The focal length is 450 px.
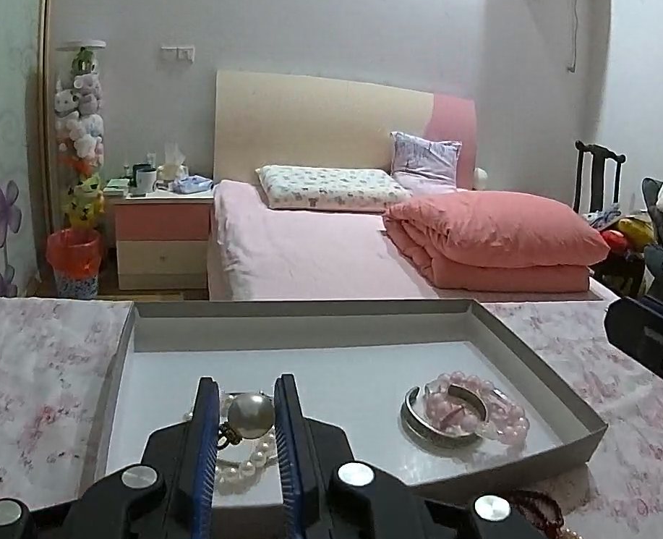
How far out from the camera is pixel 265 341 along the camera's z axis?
1.215ft

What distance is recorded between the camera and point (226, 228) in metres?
1.631

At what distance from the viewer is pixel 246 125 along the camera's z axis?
2109mm

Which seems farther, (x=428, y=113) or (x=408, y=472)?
(x=428, y=113)

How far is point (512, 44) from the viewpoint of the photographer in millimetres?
2431

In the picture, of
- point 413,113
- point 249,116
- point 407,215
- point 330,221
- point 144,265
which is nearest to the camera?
point 407,215

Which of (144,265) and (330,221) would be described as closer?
(330,221)

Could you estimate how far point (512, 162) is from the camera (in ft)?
8.889

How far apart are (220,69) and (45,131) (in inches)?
36.69

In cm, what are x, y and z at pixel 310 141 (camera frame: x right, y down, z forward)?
(-9.4, -65.4, 222.6)

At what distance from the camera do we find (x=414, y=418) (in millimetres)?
294

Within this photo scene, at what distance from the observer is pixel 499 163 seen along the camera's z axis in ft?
8.793

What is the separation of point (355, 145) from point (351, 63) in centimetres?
44.9

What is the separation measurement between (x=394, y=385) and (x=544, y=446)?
132 millimetres

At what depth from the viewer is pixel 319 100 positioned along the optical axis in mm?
2174

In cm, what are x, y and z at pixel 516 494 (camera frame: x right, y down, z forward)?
(12.5, 13.9, 24.2)

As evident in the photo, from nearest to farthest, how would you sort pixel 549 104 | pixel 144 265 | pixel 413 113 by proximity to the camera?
pixel 144 265, pixel 413 113, pixel 549 104

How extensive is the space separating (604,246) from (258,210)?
137.1cm

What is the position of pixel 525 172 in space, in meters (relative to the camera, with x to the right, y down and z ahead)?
(1.326, -0.640, 2.764)

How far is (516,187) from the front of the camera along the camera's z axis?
2.785 metres

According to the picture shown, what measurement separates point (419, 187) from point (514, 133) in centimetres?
100.3

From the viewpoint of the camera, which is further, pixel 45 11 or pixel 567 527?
pixel 45 11

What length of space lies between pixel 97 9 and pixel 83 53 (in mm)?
301
